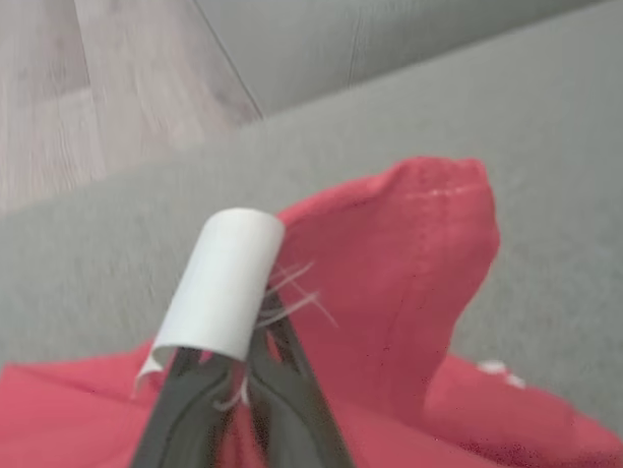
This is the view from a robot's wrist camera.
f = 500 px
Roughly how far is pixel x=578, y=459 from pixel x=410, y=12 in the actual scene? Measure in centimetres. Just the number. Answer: 42.4
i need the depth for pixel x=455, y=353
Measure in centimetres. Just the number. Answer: 19.2
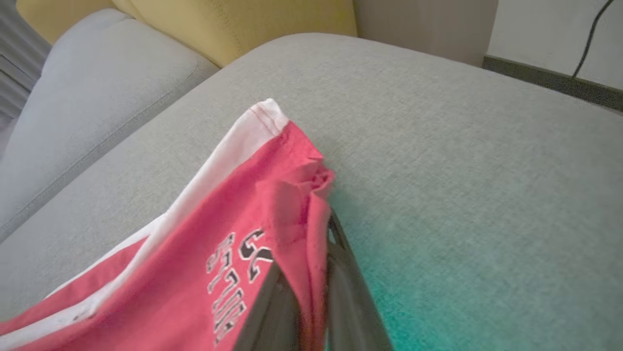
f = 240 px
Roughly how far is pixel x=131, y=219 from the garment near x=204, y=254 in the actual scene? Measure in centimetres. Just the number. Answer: 11.1
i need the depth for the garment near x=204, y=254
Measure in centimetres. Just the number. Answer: 13.7
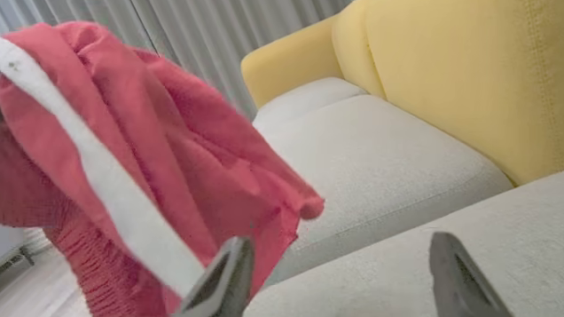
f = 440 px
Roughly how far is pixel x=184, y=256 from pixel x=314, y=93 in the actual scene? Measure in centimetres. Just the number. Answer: 197.5
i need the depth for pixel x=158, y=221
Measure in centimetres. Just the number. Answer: 17.1
